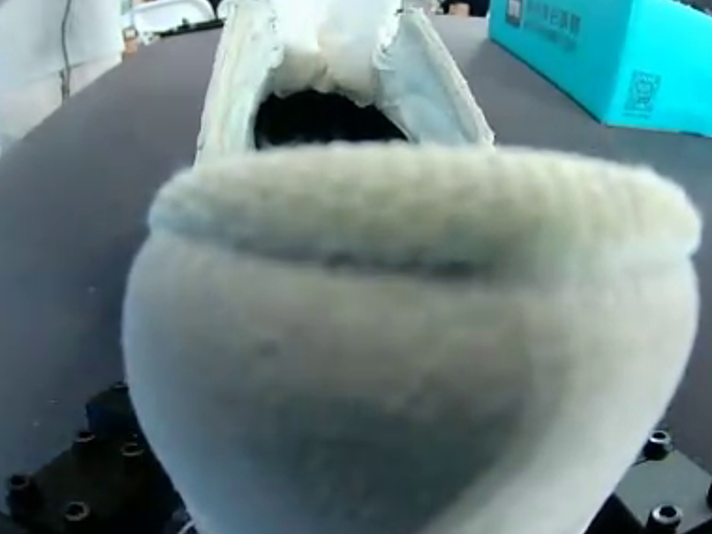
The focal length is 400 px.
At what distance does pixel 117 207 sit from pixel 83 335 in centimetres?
10.3

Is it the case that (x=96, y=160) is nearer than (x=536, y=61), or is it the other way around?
(x=96, y=160)

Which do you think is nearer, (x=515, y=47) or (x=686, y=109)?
(x=686, y=109)

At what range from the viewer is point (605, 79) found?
0.29m

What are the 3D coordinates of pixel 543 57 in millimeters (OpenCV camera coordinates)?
(227, -248, 390)

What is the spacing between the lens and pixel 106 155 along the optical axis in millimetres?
278

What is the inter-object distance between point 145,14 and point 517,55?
1697 mm

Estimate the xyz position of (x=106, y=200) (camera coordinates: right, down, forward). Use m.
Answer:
(-0.171, -0.040, 0.229)

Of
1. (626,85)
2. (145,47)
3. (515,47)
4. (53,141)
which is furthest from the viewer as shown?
(145,47)

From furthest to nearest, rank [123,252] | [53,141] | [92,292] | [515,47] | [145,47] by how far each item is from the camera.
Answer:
[145,47], [515,47], [53,141], [123,252], [92,292]

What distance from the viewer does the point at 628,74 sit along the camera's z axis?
266 mm

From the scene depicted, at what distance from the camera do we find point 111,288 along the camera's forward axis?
0.568 feet

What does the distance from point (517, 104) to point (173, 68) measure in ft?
1.46

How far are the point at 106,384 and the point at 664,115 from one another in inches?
19.27

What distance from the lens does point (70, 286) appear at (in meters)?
0.17

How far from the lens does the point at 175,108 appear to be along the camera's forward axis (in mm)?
341

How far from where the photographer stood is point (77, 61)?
2.050ft

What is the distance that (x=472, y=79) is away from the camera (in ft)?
1.25

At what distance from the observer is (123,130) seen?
311mm

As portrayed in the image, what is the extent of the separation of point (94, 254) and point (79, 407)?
98 millimetres

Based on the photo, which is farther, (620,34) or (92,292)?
(620,34)

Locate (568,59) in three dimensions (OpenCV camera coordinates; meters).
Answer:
(0.231, -0.220, 0.341)

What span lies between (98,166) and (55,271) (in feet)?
0.41
